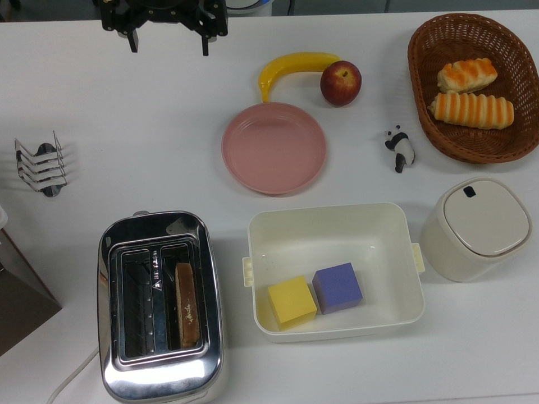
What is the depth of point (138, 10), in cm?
59.0
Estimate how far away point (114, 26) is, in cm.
61.6
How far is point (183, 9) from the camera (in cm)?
58.7
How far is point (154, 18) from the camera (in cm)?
60.2
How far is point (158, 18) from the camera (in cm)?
60.2
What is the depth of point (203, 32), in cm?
62.4
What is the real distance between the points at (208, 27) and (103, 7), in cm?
12.5
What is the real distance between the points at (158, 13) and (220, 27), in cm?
7.5
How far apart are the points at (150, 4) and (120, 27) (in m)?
0.093
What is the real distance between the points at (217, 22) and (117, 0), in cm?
11.7
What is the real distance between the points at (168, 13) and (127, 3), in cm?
4.7
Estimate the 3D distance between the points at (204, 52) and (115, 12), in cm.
11.8
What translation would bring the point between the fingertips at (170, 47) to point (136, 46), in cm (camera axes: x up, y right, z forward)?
-0.1, -4.3, -1.1
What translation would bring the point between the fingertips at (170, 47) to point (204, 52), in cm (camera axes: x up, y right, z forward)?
-0.8, 4.6, -0.8
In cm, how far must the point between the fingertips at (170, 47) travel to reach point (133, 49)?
4.8
